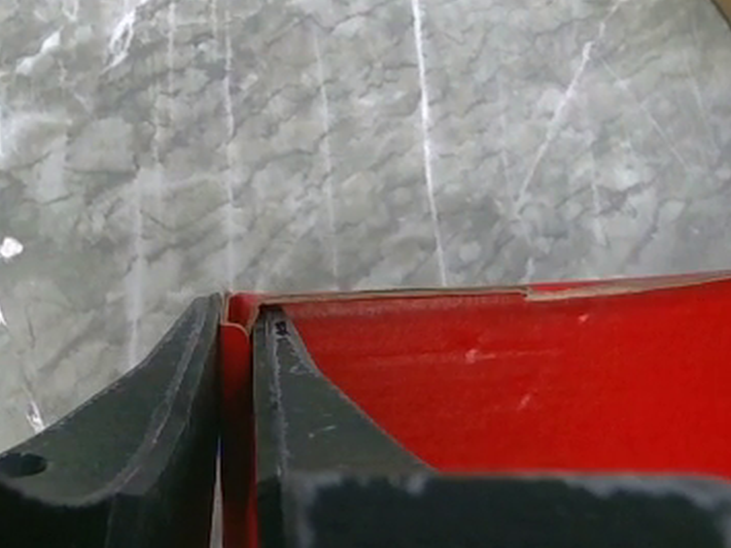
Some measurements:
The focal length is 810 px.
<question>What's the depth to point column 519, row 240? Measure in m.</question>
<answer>0.297</answer>
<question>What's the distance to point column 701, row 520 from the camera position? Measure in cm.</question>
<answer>3.5</answer>
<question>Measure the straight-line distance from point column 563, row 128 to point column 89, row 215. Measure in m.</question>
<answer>0.187</answer>
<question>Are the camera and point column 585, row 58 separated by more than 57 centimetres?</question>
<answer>No.</answer>
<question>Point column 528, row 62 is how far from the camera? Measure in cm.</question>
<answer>32.1</answer>
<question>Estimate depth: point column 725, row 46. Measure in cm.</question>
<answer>38.3</answer>
